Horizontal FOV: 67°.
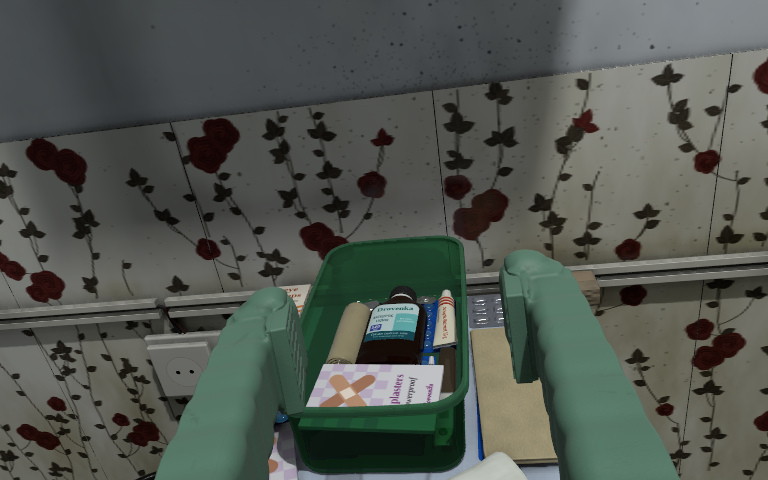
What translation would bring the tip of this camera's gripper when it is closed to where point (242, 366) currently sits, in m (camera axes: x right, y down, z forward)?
(-0.049, 0.005, -0.059)

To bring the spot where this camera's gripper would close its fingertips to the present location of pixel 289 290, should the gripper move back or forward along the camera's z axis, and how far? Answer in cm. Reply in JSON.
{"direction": "forward", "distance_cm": 45.1}

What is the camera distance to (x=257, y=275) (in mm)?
703

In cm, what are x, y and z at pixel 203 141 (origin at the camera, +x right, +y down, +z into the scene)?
(-19.7, -10.7, 62.8)

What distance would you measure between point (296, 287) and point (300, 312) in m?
0.055

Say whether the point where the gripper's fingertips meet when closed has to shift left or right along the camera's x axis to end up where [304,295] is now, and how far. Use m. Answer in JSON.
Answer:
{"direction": "left", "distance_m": 0.099}

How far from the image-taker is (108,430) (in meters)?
0.853

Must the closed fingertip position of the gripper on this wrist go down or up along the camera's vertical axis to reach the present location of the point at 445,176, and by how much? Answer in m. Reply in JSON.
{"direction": "up", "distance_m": 0.101}

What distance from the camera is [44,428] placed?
86.3cm

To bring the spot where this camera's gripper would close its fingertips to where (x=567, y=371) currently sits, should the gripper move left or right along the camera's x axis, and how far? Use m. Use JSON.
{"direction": "right", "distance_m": 0.037}

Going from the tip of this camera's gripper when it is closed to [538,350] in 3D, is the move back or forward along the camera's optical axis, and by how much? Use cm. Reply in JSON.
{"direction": "back", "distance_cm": 6.7}

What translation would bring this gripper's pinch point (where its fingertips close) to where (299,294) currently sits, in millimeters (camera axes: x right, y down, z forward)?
(-105, 31, 439)

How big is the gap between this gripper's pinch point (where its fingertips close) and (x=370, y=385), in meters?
0.283

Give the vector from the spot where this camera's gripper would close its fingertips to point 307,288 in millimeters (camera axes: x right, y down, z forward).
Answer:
(-97, 25, 449)

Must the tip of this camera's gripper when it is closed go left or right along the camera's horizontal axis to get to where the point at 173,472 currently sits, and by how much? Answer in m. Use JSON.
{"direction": "left", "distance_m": 0.051}

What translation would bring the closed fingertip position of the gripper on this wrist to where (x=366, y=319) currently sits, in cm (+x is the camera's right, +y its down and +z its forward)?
(-2.5, 5.2, 37.9)

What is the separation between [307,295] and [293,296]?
0.053 feet

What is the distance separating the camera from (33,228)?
0.699 metres

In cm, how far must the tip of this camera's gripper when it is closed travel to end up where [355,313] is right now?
38.2
